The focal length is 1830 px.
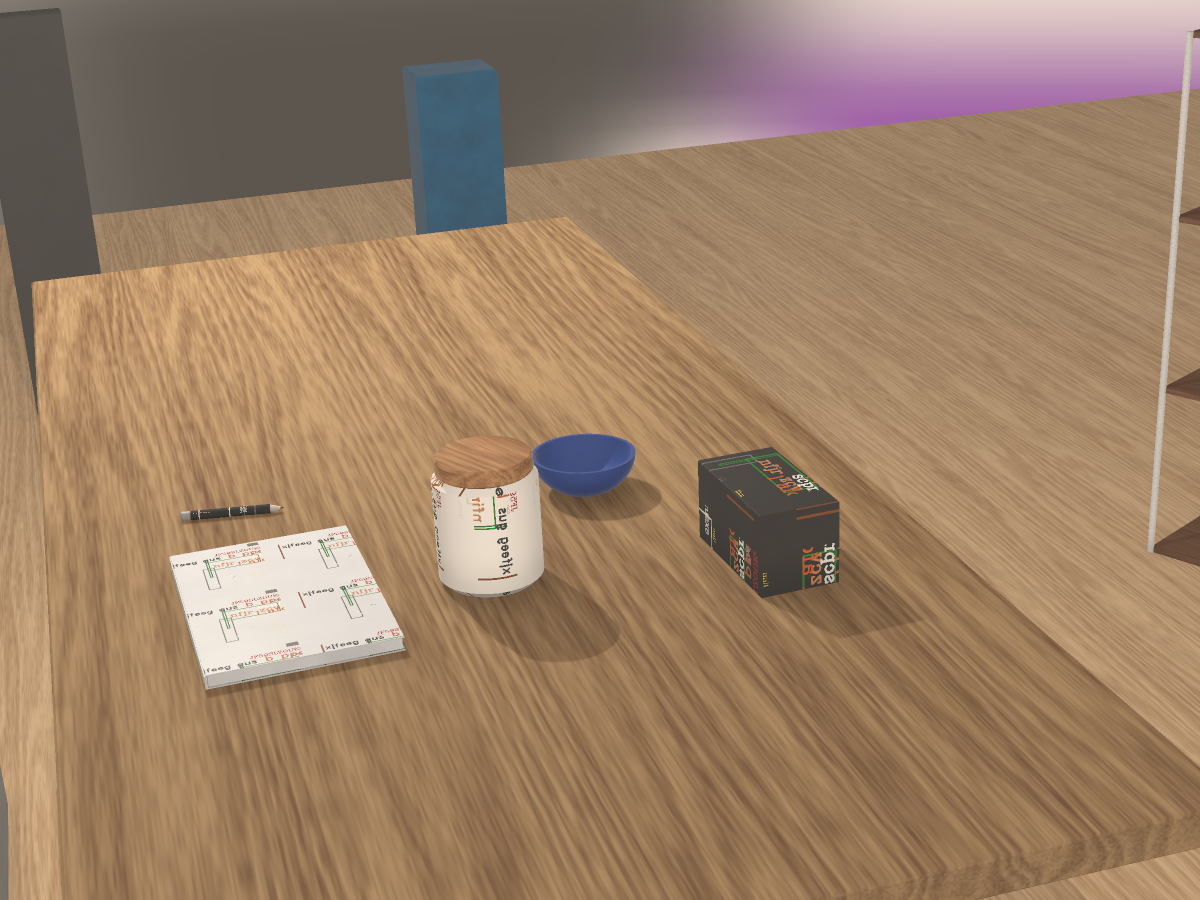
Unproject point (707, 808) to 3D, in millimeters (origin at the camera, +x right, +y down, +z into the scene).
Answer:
(71, 236, 1205)

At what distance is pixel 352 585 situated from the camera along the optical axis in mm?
1508

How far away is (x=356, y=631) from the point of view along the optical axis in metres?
1.43

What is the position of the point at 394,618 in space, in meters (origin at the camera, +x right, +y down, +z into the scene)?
(-0.163, 0.133, 1.450)

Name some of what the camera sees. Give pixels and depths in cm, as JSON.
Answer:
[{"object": "bowl", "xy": [584, 463], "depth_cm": 173.1}, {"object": "book", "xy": [282, 606], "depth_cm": 147.8}]

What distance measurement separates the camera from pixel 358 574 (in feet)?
5.01

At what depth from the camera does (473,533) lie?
1.48 m

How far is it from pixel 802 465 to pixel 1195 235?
374.8 centimetres

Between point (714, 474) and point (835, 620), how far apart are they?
0.17 m

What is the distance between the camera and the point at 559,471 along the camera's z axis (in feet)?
5.42

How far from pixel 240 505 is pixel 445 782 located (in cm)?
53.8

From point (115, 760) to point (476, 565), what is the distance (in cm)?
33.4

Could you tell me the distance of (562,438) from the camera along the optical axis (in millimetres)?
1728

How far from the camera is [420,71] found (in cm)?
339.1

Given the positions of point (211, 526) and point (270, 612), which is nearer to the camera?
point (270, 612)

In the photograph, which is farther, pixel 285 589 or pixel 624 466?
pixel 624 466

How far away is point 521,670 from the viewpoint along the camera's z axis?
1.39 metres

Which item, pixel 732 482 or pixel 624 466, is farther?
pixel 624 466
